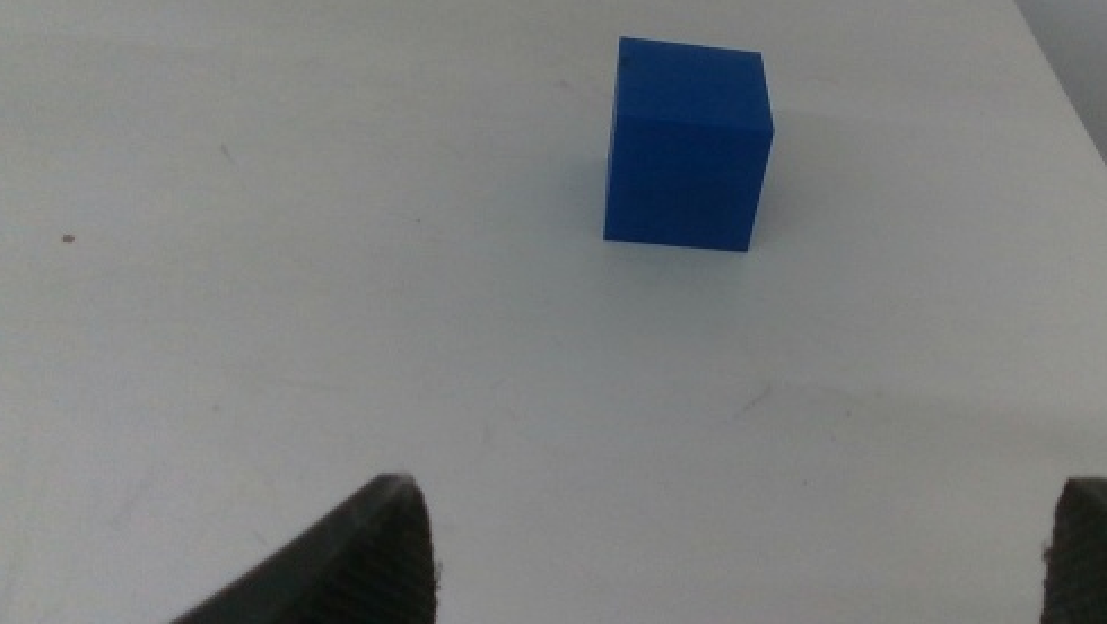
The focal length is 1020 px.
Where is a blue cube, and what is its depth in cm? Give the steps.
Location: (690, 150)
Opposite edges: (682, 245), (699, 46)
Span in the image = √((699 − 682)² + (245 − 46)²) = 200 px
True span ≈ 7.1 cm
Distance from the camera = focal length × true span / span in the image = 1020 × 7.1 / 200 = 36.2 cm
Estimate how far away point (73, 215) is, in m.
0.308
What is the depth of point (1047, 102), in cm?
48.8
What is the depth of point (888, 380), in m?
0.319
